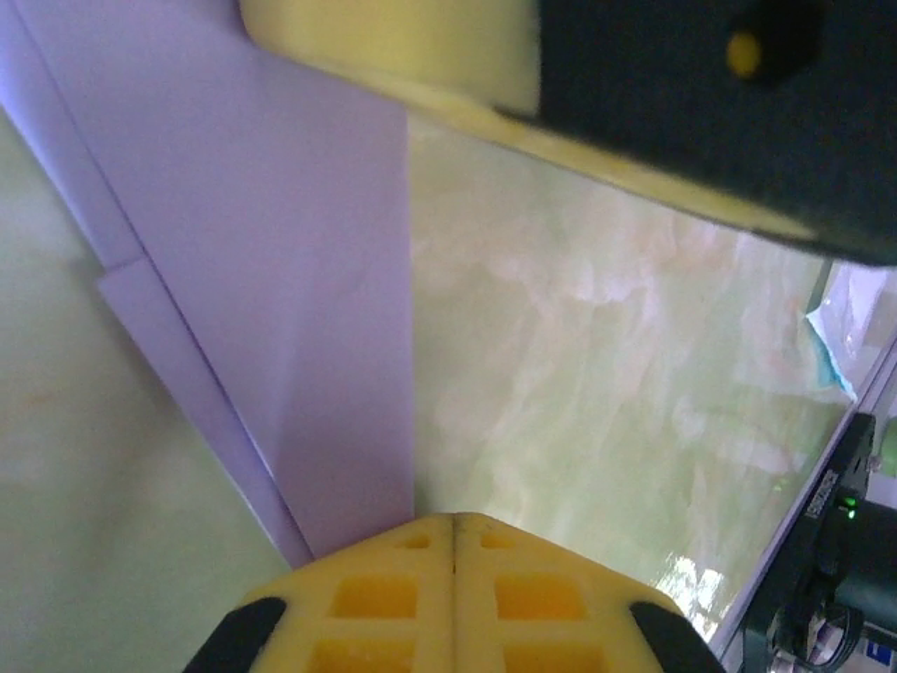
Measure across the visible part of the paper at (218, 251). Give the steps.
Physical size ≈ 4.2 cm
Opposite edges: (115, 308), (404, 150)
Size in pixels = sqrt((404 - 115)^2 + (308 - 150)^2) = 329 px
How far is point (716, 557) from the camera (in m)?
0.21
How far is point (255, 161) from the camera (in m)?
0.06
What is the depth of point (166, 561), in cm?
6.4
